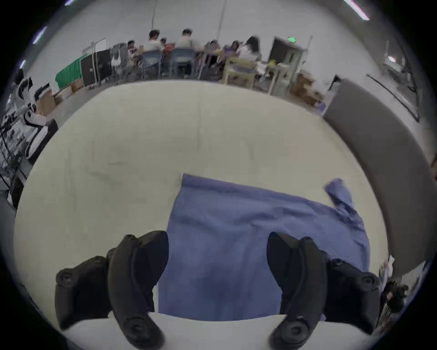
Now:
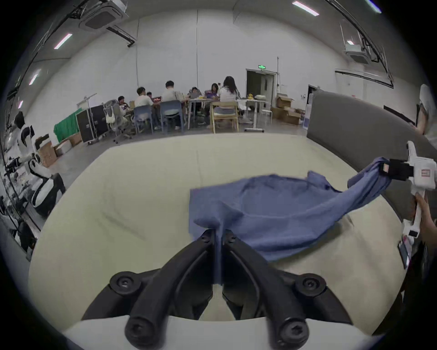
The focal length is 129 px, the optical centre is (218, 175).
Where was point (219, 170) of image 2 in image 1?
[224, 121]
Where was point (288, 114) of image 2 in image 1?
[306, 93]
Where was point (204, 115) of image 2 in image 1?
[217, 69]
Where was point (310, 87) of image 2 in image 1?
[336, 76]
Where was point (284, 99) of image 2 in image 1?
[306, 77]
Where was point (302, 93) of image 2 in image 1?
[326, 79]
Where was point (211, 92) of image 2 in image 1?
[231, 48]
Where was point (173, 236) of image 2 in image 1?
[146, 192]
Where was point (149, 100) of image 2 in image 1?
[160, 46]
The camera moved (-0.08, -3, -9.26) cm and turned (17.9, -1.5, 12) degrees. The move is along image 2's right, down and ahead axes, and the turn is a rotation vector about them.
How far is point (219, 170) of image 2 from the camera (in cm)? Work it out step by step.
Same point in image 1: (224, 121)
Lens distortion: small
With the camera's turn undone = (224, 121) rotated by (-17.9, 1.5, -12) degrees = (220, 163)
Shift in y = 163 − 170 = -7 px, too small to triangulate
Depth by eye ≈ 56.6 cm
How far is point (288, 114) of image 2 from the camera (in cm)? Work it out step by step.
Same point in image 1: (306, 93)
Lens distortion: too large to triangulate
Depth by eye ≈ 421.0 cm
